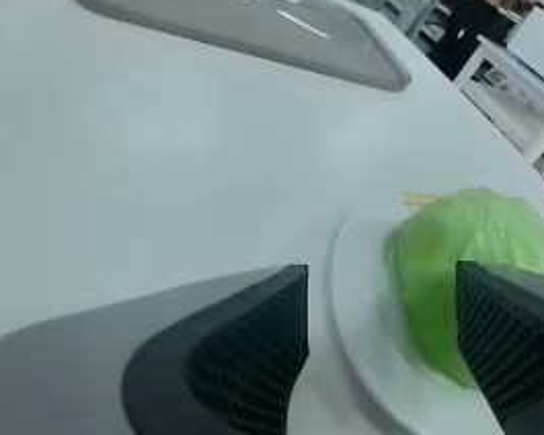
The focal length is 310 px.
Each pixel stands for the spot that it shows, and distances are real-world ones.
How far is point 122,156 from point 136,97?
48 millimetres

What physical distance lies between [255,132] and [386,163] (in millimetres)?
102

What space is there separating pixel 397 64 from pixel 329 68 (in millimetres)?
126

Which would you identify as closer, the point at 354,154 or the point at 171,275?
the point at 171,275

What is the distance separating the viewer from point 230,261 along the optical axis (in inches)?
5.90

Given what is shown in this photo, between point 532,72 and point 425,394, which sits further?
point 532,72

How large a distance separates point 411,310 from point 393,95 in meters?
0.25

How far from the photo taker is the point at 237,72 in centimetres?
23.3

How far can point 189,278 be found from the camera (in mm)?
141

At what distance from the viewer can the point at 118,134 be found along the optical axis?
0.17m

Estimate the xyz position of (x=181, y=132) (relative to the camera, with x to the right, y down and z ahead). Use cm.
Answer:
(-5.4, -4.6, 18.4)

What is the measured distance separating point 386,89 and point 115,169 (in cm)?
27.1

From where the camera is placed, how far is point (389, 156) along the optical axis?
0.757ft

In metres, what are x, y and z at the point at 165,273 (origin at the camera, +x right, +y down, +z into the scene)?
(-0.044, 0.024, 0.139)

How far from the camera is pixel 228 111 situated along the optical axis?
0.21 metres

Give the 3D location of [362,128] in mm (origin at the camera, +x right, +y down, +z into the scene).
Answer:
(72, -72, 244)

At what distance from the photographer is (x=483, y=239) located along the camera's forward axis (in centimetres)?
11.2

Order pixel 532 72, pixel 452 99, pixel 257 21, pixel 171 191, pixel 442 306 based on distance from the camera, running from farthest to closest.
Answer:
pixel 532 72
pixel 452 99
pixel 257 21
pixel 171 191
pixel 442 306

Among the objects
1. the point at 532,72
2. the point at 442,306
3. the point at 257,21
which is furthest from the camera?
the point at 532,72

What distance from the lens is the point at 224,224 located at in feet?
0.52

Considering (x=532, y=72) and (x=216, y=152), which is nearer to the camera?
(x=216, y=152)

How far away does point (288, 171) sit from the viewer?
19.2 centimetres
